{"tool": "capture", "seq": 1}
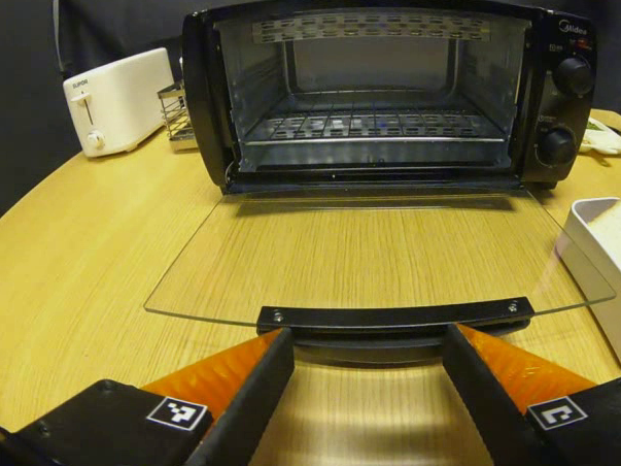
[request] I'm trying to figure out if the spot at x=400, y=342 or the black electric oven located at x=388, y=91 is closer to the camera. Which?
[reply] The spot at x=400, y=342.
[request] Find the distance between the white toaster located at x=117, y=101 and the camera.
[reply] 374 mm.
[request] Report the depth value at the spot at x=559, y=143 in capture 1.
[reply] 194 mm.
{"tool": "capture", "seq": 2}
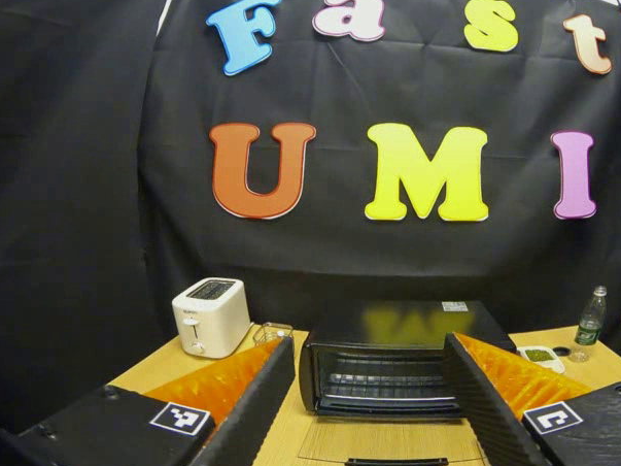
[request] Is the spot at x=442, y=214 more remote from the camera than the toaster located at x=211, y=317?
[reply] Yep.
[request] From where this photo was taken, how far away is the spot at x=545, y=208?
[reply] 695 mm.
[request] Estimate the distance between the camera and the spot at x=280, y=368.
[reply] 132 mm.
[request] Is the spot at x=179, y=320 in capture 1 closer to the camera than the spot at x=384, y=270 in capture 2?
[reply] Yep.
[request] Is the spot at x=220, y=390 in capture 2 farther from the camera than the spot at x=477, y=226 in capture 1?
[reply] Nope.
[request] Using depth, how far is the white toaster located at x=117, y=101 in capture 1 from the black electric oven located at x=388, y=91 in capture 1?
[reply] 386 mm.
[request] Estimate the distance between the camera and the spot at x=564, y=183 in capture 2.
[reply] 670 mm.
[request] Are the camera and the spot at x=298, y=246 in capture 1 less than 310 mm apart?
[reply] Yep.
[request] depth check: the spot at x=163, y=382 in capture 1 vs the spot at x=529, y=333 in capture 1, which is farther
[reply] The spot at x=529, y=333 in capture 1.
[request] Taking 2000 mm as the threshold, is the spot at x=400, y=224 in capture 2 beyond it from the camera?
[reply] Nope.
